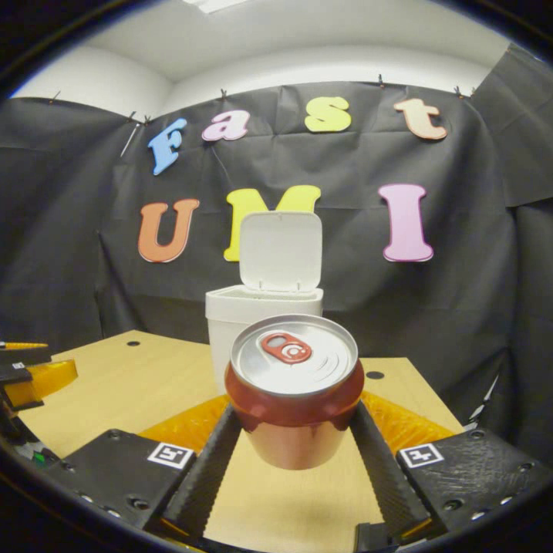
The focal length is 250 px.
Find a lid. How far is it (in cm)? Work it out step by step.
Pixel: (280, 232)
Edge pixels: (239, 251), (321, 251)
Size in the image = 321 - 239 = 82 px
Physical size ≈ 19.0 cm
Distance = focal length · physical size / size in the image = 250 · 19.0 / 82 = 57.9 cm
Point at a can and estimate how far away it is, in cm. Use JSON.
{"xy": [293, 379], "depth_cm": 9.7}
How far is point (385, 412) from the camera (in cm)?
10.9
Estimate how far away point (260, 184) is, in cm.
83.8
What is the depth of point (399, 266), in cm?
73.9
